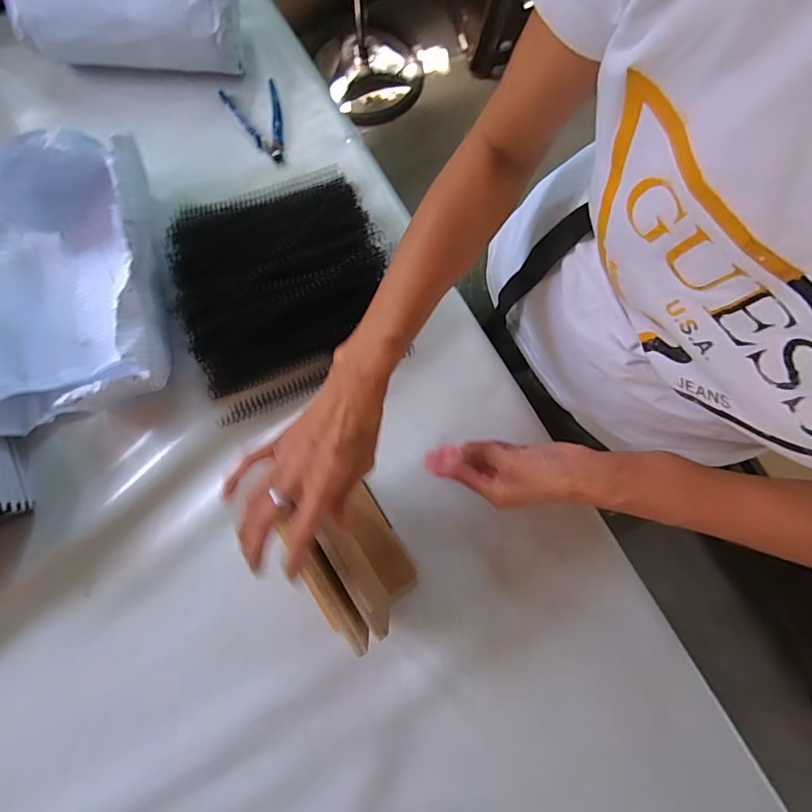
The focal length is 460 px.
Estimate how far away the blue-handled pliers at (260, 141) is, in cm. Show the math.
Edges: (268, 82), (284, 161)
Actual span across the view ≈ 10.1 cm
Span in pixels = sqrt((284 - 268)^2 + (161 - 82)^2) = 81 px
Depth = focal length * actual span / span in pixels = 460 * 10.1 / 81 = 57.4 cm
